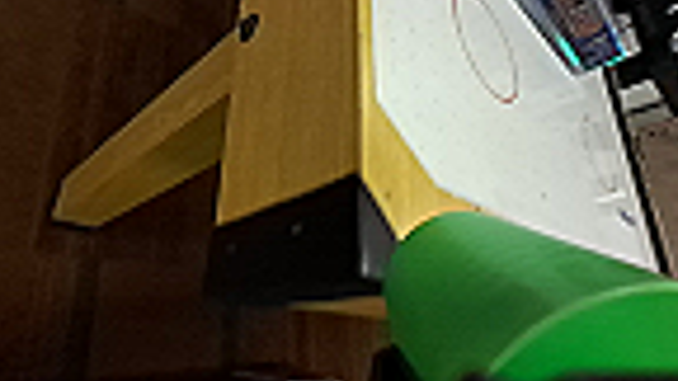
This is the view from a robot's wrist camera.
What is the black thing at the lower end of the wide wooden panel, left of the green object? It is a black corner cover on the wooden frame.
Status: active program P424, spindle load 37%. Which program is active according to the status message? P424
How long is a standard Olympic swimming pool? 50 metres
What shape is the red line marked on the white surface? It is a rounded loop, like a circle seen at an angle.
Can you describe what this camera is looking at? The view is tilted and blurry, showing a wooden table-like frame with a black corner piece and a white playing surface marked with thin lines. A rounded green object fills the lower right, and a dark brown floor is visible on the left. Some dark items sit near the top right.
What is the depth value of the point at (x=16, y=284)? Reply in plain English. The distance from the camera to the point at (x=16, y=284) is 75.1 cm.
